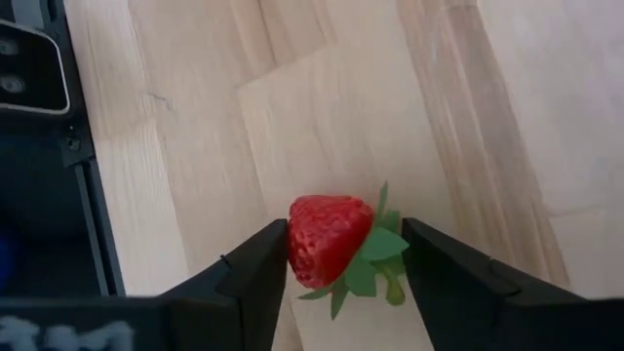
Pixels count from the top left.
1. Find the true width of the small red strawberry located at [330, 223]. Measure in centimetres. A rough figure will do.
Somewhere near 2 cm.
